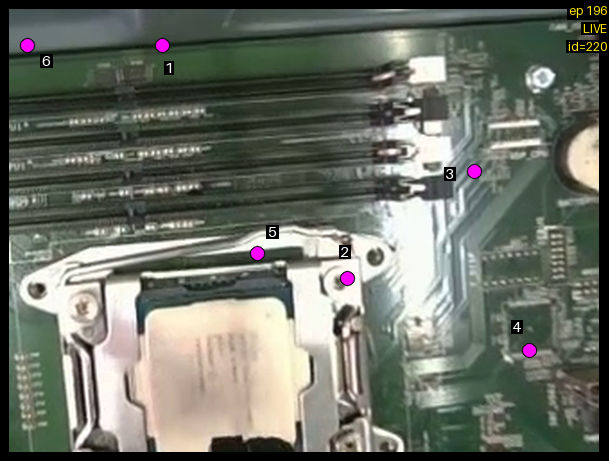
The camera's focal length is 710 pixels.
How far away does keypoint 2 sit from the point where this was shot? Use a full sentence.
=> The distance from the camera to keypoint 2 is 20.0 cm.
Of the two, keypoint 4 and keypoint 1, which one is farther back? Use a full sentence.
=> Of keypoint 4 and keypoint 1, the one sitting further away is keypoint 4.
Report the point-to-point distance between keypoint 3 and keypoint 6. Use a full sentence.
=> Keypoint 3 and keypoint 6 sit about 12.9 cm from each other.
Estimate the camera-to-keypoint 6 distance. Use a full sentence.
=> The distance between the lens and keypoint 6 is 17.8 cm.
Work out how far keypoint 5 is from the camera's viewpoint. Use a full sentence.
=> Keypoint 5 appears at a camera distance of 19.7 cm.
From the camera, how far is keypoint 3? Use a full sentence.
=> Keypoint 3 is at a depth of 21.2 cm.
